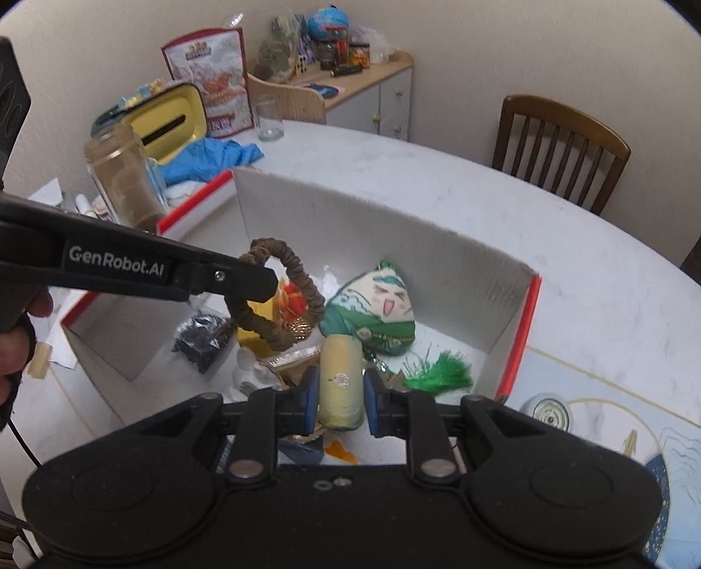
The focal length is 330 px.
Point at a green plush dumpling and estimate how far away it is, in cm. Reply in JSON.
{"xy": [371, 309], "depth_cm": 23.7}
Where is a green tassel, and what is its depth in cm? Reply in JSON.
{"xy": [449, 374], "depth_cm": 25.6}
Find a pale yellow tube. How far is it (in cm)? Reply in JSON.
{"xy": [341, 409], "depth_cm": 12.9}
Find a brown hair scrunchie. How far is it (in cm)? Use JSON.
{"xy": [315, 310], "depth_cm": 20.6}
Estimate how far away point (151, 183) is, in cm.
28.4
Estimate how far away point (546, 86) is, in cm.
70.9
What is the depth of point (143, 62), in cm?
45.6
